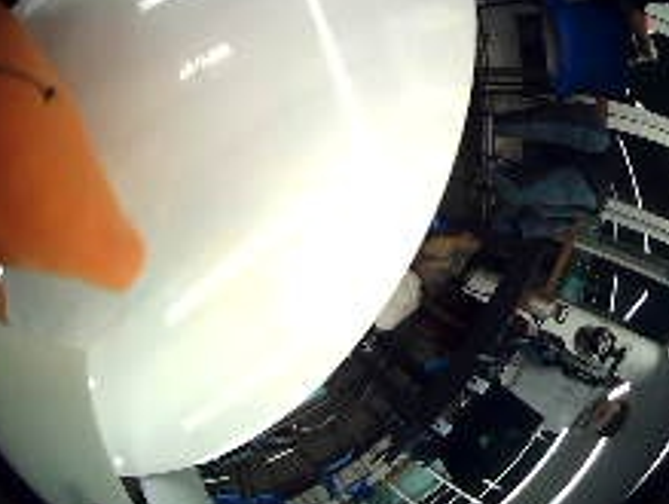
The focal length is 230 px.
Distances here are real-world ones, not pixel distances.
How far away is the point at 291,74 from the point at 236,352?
164 mm

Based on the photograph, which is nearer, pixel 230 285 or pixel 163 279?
pixel 163 279

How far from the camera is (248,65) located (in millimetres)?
71

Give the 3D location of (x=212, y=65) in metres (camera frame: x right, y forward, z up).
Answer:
(-0.050, 0.063, 0.071)

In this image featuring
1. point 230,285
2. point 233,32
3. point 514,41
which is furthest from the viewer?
point 514,41

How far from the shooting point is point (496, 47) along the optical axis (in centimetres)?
115.9

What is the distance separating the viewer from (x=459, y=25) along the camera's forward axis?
0.12 metres

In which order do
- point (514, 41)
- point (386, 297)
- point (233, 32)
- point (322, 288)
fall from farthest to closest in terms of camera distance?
point (514, 41) → point (386, 297) → point (322, 288) → point (233, 32)

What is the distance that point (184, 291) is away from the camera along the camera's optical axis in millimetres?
103

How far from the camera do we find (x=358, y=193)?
13.9 centimetres

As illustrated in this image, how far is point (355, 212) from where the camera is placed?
0.474ft

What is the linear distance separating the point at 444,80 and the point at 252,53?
0.15 m

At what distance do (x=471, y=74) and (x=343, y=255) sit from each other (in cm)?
21.5

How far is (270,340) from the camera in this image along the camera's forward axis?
0.15 metres

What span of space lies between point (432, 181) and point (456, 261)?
1.11 m

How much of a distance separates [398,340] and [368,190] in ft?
5.80

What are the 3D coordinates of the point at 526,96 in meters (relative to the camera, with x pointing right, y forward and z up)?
(1.120, 0.831, 0.806)

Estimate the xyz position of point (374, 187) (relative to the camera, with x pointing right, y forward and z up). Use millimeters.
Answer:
(26, 145, 41)

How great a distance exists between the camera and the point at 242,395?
16.5cm

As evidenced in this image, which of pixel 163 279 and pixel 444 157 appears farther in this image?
pixel 444 157

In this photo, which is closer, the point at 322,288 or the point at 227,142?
the point at 227,142

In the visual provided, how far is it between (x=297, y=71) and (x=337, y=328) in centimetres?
18.3

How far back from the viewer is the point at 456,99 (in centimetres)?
15.7
